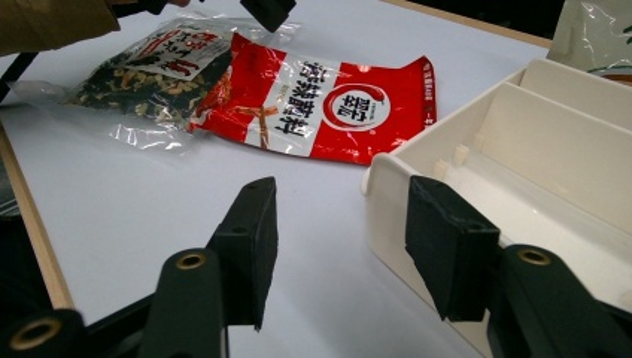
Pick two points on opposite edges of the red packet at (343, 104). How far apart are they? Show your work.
Real size ≈ 19.9 cm
Endpoints: (213, 90), (435, 115)
Size in pixels = √((435 - 213)² + (115 - 90)²) = 223 px
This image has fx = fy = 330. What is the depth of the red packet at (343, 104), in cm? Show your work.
Distance from the camera = focal length × real size / size in pixels = 330 × 19.9 / 223 = 29.4 cm
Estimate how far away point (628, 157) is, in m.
0.180
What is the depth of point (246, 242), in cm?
7.1
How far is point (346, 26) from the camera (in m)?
0.446
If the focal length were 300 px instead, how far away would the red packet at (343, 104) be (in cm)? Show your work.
Distance from the camera = focal length × real size / size in pixels = 300 × 19.9 / 223 = 26.8 cm
